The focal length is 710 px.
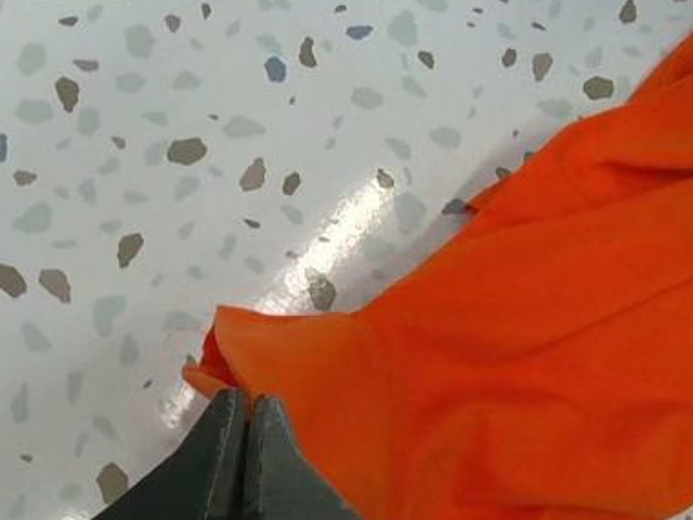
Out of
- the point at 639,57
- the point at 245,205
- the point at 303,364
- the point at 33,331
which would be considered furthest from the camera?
the point at 639,57

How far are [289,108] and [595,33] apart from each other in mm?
204

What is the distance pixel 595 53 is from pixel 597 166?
99mm

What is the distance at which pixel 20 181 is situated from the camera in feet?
1.156

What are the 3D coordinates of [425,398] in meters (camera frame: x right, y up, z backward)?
(0.037, -0.065, -0.336)

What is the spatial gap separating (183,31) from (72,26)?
6.0 centimetres

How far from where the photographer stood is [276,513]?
83mm

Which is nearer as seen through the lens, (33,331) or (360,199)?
(33,331)

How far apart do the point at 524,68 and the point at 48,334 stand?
0.311 m

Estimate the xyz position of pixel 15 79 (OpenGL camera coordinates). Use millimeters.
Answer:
(-176, 96, -367)

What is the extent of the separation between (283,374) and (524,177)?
0.170m

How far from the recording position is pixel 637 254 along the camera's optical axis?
0.378 m

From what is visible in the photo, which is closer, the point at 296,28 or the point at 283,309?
the point at 283,309

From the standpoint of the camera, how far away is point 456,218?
0.402 meters

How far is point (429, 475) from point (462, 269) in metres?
0.098

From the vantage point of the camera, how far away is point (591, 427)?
35.3cm

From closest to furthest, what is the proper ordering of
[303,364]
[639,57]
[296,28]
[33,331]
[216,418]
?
1. [216,418]
2. [303,364]
3. [33,331]
4. [296,28]
5. [639,57]

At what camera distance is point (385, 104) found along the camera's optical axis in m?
0.412

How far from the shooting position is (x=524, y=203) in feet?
1.231

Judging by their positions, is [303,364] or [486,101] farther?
[486,101]

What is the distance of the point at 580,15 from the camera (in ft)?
1.510

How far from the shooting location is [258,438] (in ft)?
0.369

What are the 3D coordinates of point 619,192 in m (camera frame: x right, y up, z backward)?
(0.147, 0.036, -0.398)
